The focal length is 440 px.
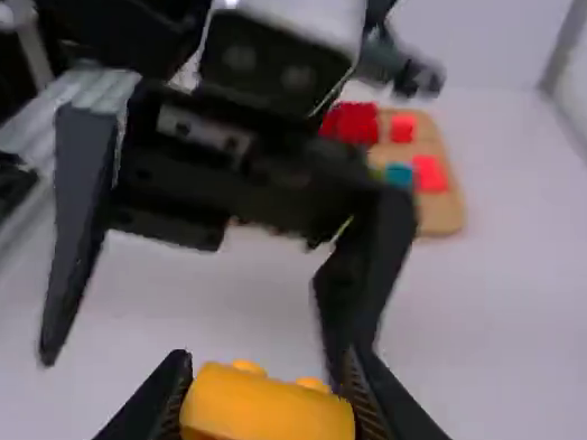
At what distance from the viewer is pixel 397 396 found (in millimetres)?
71

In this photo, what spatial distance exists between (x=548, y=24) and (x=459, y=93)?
160 mm

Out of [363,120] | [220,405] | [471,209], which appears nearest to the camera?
[220,405]

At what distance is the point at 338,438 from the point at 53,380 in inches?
14.05

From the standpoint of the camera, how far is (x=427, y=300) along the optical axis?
1.394ft

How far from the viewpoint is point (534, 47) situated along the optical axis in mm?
720

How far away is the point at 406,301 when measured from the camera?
424 mm

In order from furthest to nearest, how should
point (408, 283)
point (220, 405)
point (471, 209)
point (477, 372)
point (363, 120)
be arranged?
point (363, 120)
point (471, 209)
point (408, 283)
point (477, 372)
point (220, 405)

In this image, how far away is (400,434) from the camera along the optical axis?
0.202ft

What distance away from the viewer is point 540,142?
0.639 metres

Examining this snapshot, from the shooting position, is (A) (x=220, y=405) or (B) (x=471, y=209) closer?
(A) (x=220, y=405)

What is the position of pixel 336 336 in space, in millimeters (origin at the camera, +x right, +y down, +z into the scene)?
(17, 45, 173)

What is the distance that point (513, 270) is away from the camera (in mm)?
458

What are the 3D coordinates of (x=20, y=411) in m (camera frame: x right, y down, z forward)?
(-0.213, 0.150, 0.332)

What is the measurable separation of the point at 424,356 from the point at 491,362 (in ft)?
0.183

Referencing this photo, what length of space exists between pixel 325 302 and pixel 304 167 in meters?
0.062

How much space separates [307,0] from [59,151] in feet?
0.285

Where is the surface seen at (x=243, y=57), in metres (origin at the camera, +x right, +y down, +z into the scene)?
(-0.014, -0.046, 0.124)

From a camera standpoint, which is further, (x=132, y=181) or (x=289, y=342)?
(x=289, y=342)

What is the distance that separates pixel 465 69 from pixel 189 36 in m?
0.670

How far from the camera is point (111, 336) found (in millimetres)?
385

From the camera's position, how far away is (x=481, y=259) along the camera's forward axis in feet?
1.531

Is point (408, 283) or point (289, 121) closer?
point (289, 121)
